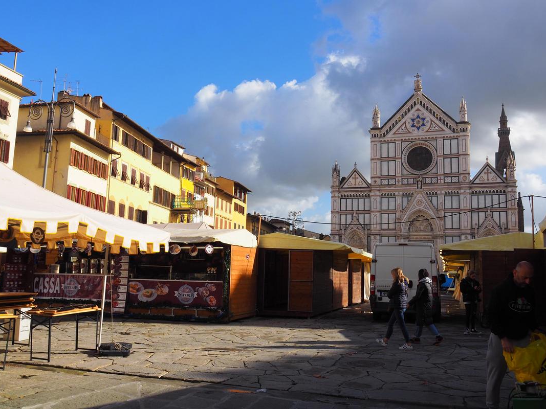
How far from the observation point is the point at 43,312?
7.62 m

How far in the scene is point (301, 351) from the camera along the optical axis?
931 cm

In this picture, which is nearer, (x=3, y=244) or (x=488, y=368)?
(x=488, y=368)

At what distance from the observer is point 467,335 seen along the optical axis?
1254 centimetres

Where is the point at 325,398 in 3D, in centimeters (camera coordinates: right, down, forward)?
(64, 234, 593)

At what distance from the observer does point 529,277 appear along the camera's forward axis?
5032 mm

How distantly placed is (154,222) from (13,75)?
50.9ft

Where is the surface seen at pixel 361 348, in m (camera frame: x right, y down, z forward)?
(1.77, 2.89, 9.88)

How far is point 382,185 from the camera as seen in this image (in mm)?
65439

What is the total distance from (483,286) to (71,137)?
24654 millimetres

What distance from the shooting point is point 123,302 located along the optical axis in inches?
579

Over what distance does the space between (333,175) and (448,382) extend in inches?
2450

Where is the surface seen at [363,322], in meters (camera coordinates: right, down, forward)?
(2.86, 3.74, 15.61)

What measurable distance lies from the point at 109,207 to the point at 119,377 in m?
28.4

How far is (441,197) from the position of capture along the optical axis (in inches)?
2464

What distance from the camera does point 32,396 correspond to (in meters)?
5.59

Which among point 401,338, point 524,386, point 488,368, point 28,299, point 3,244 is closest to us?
point 524,386

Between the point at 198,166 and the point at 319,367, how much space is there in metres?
41.9

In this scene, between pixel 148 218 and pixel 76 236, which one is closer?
pixel 76 236

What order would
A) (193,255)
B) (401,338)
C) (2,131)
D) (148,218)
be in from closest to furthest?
(401,338) < (193,255) < (2,131) < (148,218)

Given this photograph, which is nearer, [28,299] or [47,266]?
[28,299]

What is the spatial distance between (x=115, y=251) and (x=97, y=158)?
2443cm

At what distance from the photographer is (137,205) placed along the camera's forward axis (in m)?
37.0
